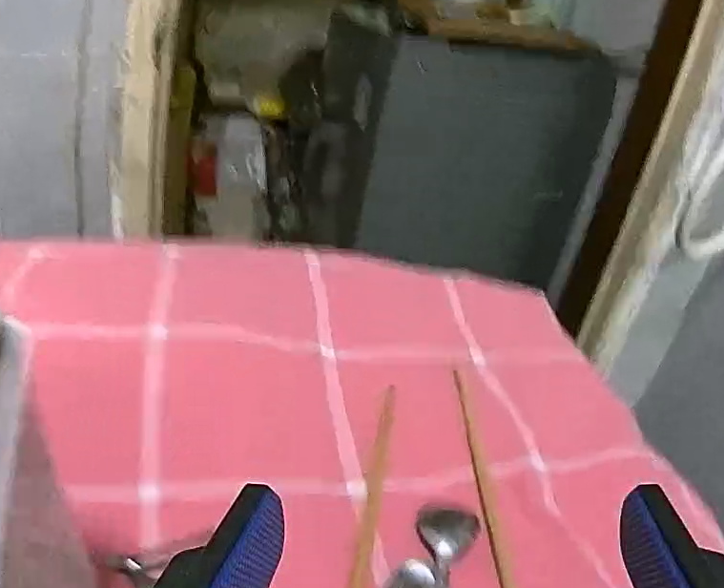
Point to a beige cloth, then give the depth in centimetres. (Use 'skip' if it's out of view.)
skip
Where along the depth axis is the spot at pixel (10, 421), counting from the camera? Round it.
about 12 centimeters
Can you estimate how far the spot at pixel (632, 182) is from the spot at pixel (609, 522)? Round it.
about 67 centimeters
